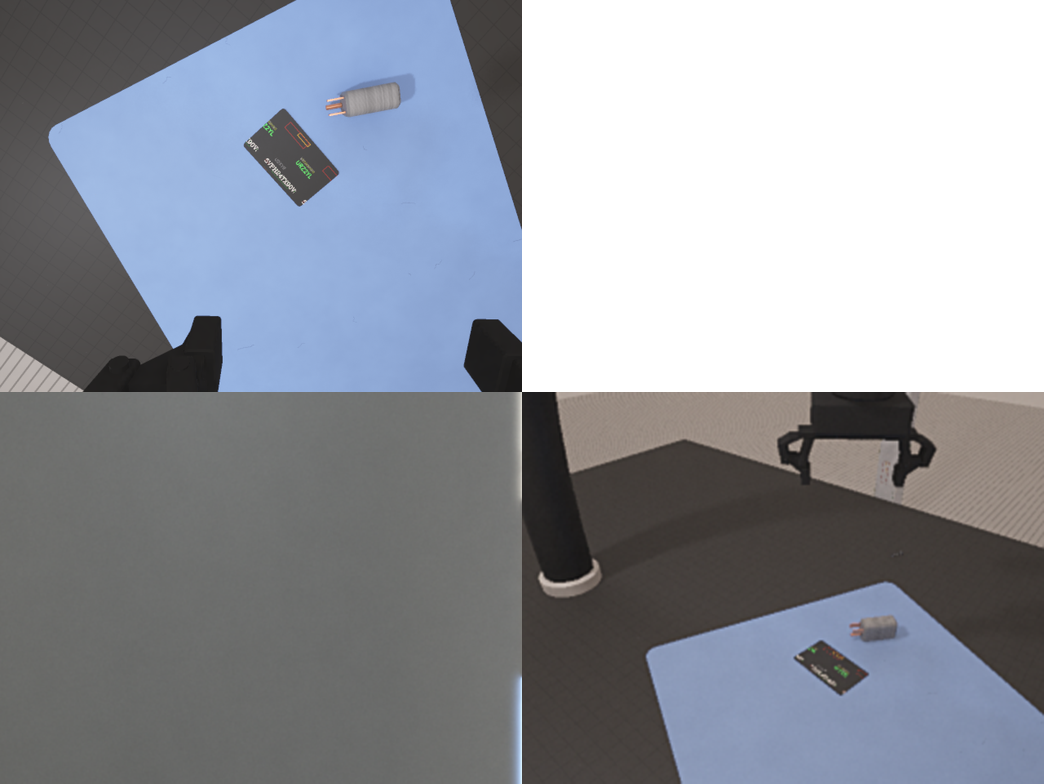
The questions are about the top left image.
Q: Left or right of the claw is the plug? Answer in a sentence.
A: To bring the tool in line with the plug, nudge it right.
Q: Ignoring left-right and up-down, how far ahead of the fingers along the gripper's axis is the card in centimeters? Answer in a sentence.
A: The forward distance from the fingertips along the approach axis to the card is 25.7 centimeters.
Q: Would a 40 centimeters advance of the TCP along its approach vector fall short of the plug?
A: nope
